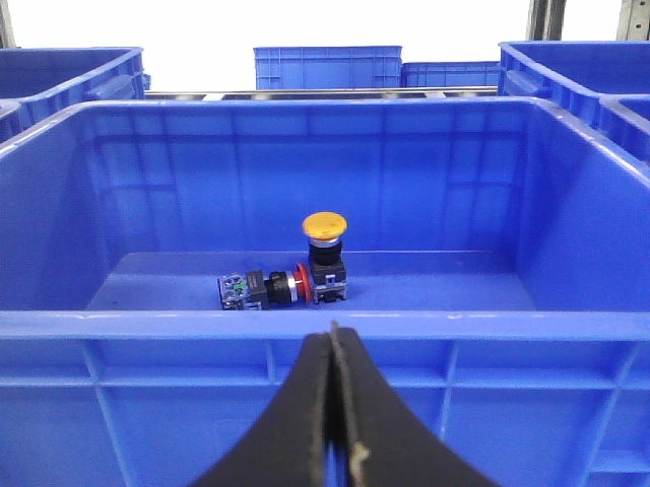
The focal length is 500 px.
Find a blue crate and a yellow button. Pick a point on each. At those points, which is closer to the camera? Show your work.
Blue crate: pixel (364, 66), depth ≈ 136.0 cm
Yellow button: pixel (326, 225), depth ≈ 42.0 cm
Comparison: 42.0 < 136.0
Closer to the camera: yellow button
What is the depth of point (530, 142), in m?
0.440
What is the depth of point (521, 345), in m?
0.183
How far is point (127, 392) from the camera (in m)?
0.200
